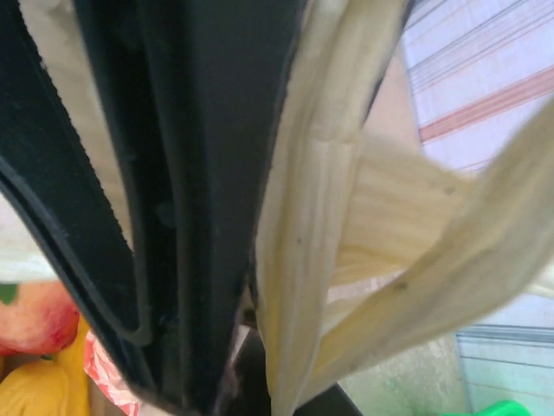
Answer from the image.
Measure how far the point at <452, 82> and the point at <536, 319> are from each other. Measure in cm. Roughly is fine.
Around 40 centimeters
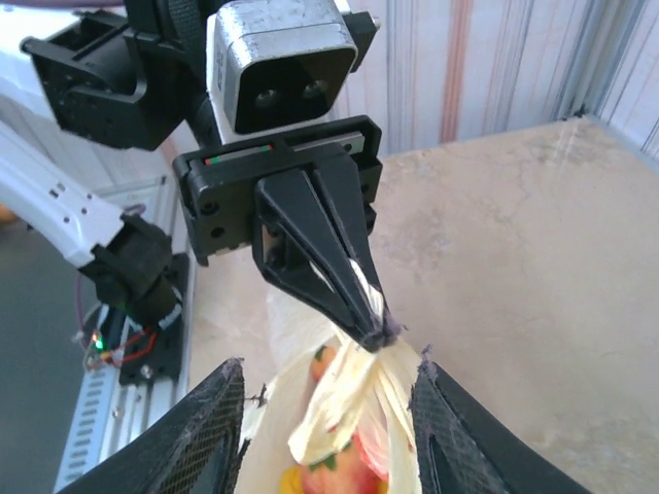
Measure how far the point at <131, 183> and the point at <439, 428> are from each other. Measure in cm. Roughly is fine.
Around 79 centimeters
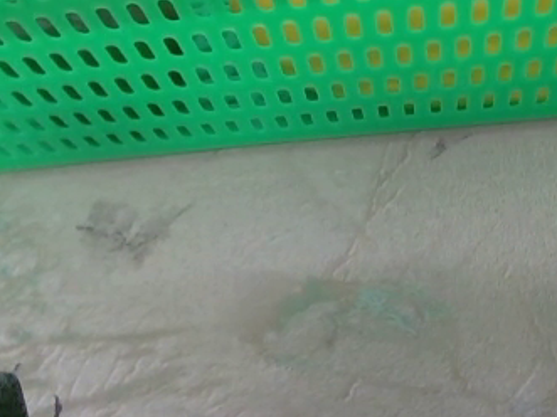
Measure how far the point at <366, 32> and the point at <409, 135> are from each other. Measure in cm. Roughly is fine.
Around 6 centimeters
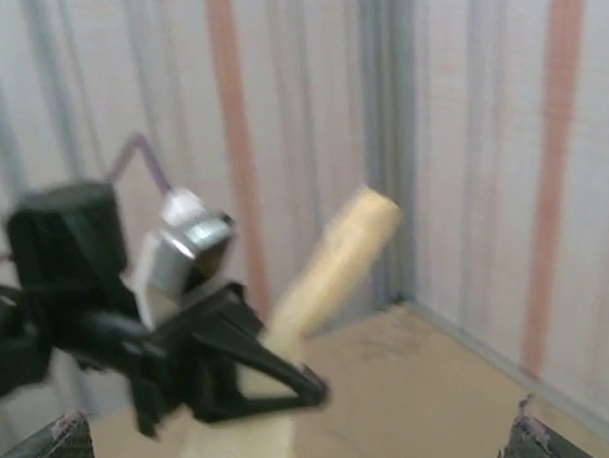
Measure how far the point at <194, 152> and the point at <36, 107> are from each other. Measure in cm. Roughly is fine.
Around 21 centimeters
